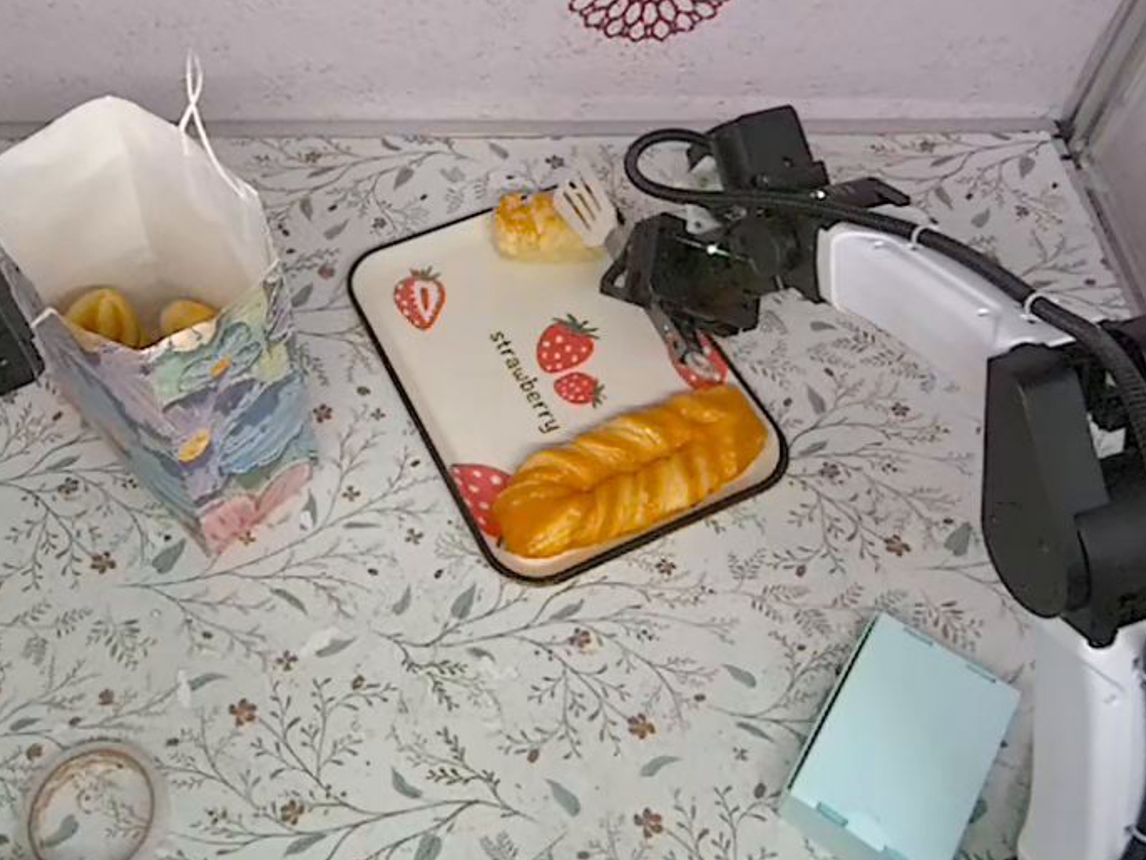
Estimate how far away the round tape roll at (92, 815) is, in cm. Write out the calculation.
Edge pixels: (27, 815), (156, 815)
True span ≈ 8.7 cm
Span in pixels = 156 - 27 = 129 px
Focal length ≈ 1240 px
Distance from the camera = focal length · true span / span in pixels = 1240 · 8.7 / 129 = 83.6 cm
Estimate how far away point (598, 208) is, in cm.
103.8
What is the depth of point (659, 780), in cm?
85.2
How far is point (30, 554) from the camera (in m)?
0.955
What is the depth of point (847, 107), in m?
1.281
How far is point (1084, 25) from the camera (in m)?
1.197
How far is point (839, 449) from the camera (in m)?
1.019
